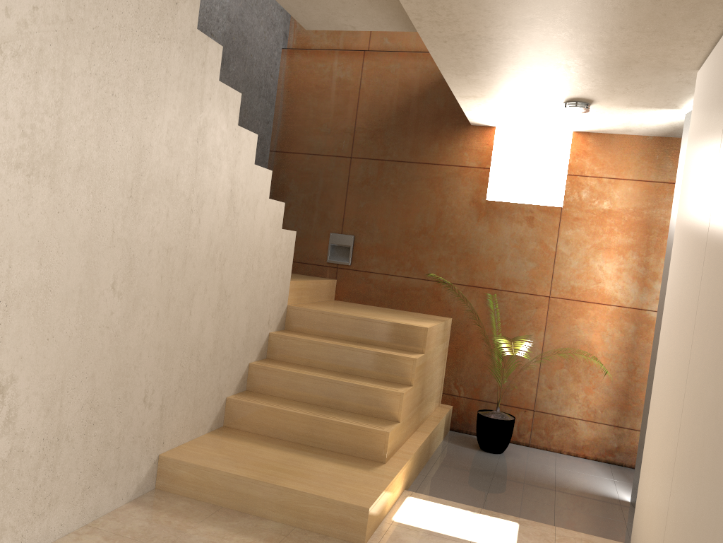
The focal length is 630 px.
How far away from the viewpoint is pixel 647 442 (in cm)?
319

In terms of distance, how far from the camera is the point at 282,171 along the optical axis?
5672 mm

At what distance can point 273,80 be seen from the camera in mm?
5612

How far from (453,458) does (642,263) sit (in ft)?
6.74

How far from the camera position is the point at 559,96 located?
4020mm

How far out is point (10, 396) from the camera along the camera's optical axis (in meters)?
2.29

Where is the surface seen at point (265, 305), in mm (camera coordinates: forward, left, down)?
(4210, 648, 230)

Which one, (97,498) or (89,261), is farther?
(97,498)

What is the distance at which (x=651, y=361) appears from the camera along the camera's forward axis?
398cm

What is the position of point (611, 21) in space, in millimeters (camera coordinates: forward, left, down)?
(2764, -1105, -1102)

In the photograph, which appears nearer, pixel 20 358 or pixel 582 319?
pixel 20 358

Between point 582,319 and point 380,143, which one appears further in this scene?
point 380,143

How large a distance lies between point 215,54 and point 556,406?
11.8ft

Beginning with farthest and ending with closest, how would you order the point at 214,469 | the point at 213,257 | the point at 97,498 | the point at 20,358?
the point at 213,257, the point at 214,469, the point at 97,498, the point at 20,358

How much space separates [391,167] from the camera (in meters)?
5.37

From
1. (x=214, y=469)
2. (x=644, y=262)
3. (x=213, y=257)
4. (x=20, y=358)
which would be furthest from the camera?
(x=644, y=262)

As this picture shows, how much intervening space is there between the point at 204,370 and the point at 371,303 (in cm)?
211

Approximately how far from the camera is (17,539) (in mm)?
2412

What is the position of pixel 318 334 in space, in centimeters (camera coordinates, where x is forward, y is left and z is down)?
(449, 31, 45)

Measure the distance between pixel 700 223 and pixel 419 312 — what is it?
9.32 ft

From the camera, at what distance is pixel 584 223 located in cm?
490

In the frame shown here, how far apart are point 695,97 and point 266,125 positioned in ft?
11.6

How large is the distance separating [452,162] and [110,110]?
319cm
